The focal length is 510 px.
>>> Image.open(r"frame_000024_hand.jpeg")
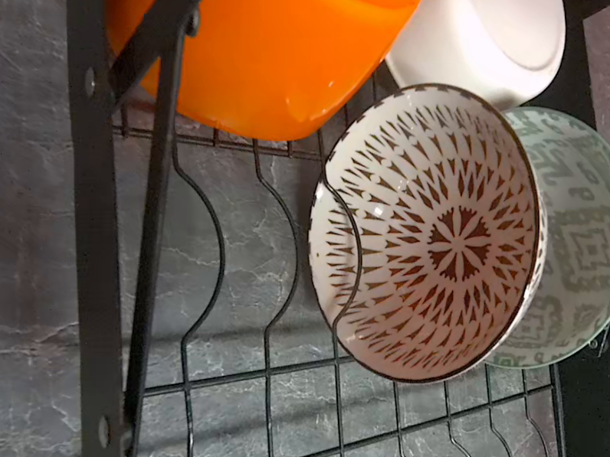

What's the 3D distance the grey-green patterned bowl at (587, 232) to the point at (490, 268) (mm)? 67mm
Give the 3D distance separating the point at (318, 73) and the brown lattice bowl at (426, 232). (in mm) 100mm
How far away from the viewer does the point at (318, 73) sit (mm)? 191mm
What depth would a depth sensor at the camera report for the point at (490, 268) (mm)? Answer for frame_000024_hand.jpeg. 227mm
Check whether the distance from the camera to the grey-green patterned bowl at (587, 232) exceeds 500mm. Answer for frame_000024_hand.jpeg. no
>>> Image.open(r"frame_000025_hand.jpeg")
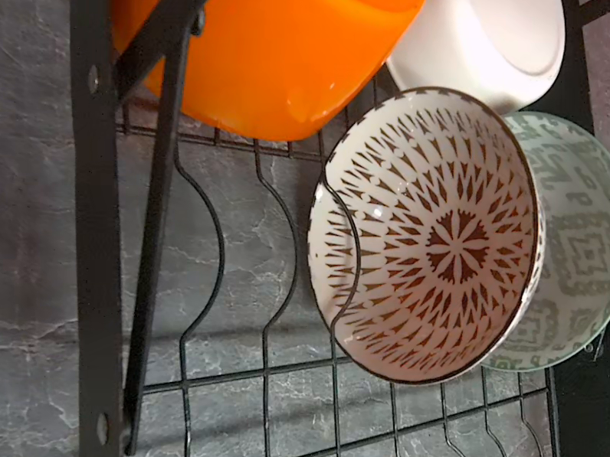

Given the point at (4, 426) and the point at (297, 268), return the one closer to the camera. the point at (4, 426)
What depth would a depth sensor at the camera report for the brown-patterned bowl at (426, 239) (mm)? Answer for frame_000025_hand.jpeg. 255mm
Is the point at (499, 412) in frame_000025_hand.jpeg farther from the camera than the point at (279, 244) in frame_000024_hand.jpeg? yes
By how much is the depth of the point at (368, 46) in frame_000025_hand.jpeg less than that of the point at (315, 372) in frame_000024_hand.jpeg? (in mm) 70mm
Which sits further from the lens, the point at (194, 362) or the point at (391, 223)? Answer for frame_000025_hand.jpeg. the point at (391, 223)
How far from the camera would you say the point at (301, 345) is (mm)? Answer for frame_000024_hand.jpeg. 252mm
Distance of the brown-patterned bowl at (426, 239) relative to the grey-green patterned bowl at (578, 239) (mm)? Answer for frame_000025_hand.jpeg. 78mm
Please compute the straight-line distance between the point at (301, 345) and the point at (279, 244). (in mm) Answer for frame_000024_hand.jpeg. 47mm
